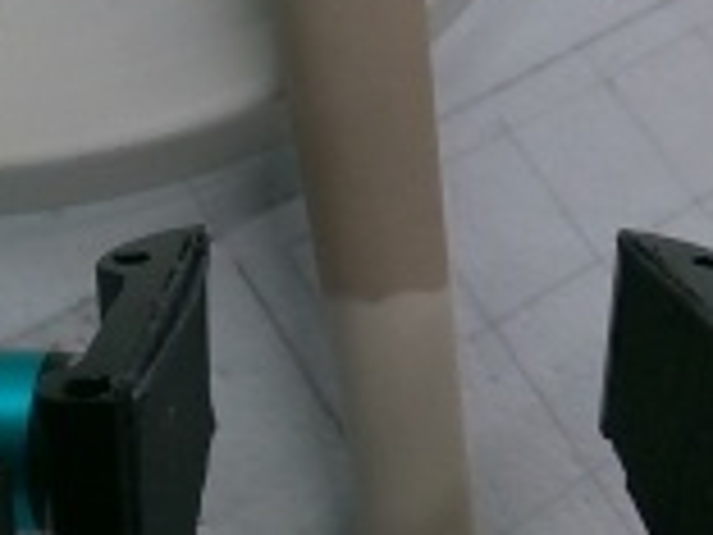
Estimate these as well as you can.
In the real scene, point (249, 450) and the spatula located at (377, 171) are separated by 4 centimetres, point to point.
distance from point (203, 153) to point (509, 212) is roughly 5 centimetres
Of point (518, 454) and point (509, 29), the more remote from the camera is point (509, 29).
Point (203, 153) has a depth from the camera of 14 centimetres.
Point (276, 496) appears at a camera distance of 13 centimetres.
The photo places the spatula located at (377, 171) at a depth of 13 centimetres.
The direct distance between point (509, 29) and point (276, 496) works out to 8 centimetres.
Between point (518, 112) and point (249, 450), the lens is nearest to point (249, 450).
